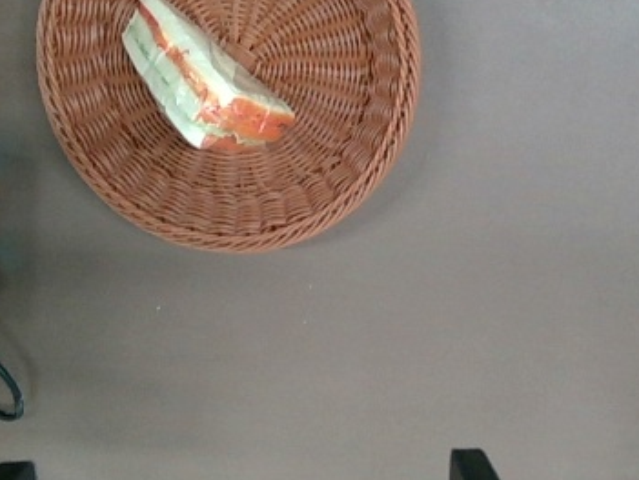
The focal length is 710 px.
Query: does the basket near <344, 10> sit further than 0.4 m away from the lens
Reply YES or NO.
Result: YES.
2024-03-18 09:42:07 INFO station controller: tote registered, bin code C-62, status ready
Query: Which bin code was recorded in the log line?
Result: The recorded bin code is C-62.
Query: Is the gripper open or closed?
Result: The gripper is open, with its two dark tips set well apart.
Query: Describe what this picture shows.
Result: A wrapped sandwich lies in a round brown wicker basket on a plain grey surface, with dark gripper tips at the bottom edge.
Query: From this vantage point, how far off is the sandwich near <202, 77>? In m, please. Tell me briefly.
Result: About 0.480 m.
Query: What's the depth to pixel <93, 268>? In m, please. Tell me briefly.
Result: Roughly 0.645 m.
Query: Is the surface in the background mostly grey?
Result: Yes, it's mostly grey.
